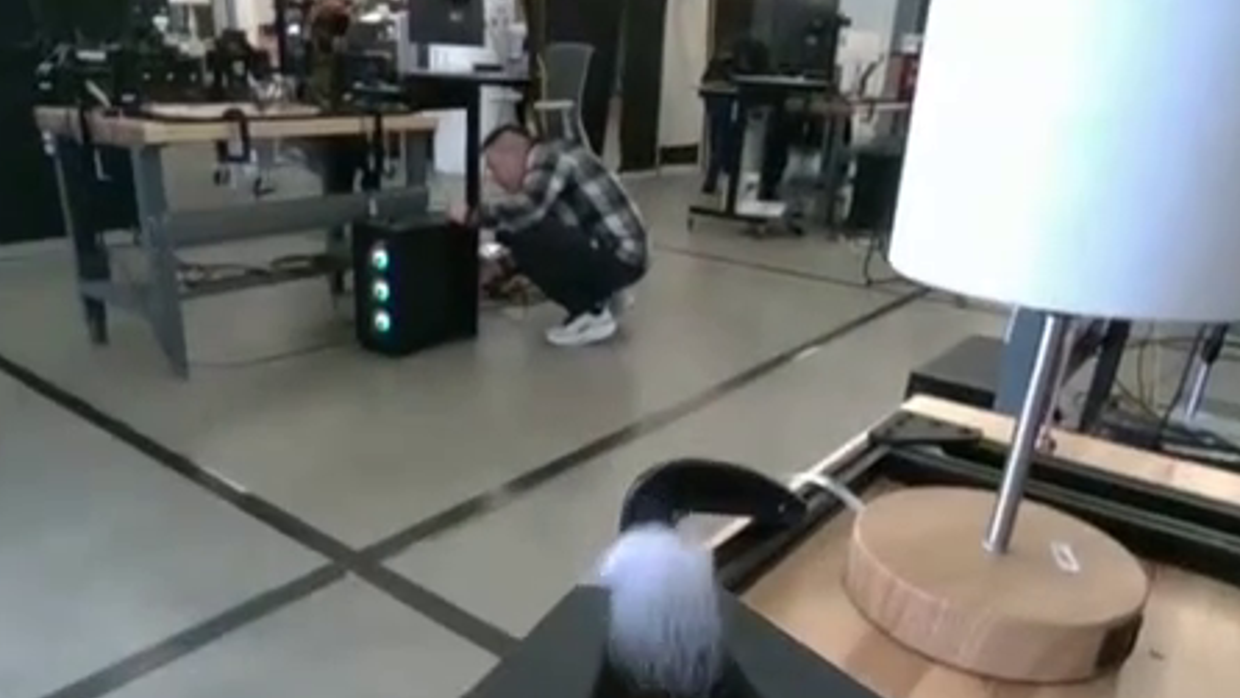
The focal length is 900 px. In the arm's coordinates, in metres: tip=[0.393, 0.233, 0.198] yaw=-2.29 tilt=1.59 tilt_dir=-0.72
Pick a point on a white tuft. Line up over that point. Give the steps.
White tuft: at (663, 618)
Where the gripper would land: (668, 640)
Offset right in the image ~ -0.002 m
Offset up in the image ~ -0.010 m, after correcting for the viewing angle (in raw pixels, the point is above the landing spot)
Image right, in the arm's axes = (cos(yaw), sin(yaw)) = (cos(-2.29), sin(-2.29)) = (-0.659, -0.752)
Image up, in the arm's axes = (-sin(yaw), cos(yaw)) = (0.752, -0.659)
Move = offset right * image right + offset up * image up = -0.002 * (-0.659, -0.752) + (-0.010) * (0.752, -0.659) = (-0.006, 0.008) m
Goal = tip + move = (0.393, 0.233) + (-0.006, 0.008) = (0.387, 0.241) m
Distance to move = sqrt((-0.006)**2 + 0.008**2) = 0.010 m
Lined up already (within 0.02 m)? 0.010 < 0.02, so yes
